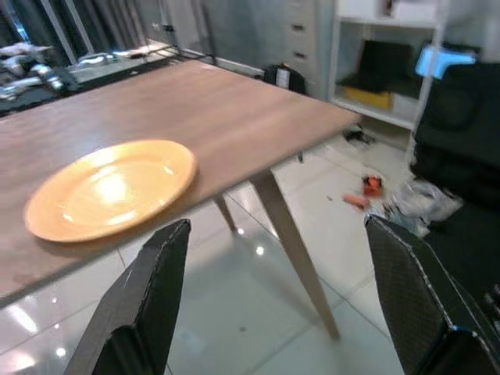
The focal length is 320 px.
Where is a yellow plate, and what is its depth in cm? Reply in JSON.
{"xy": [119, 185], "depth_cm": 40.9}
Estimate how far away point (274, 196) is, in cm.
54.0
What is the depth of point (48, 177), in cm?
47.0
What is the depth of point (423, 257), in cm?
7.7
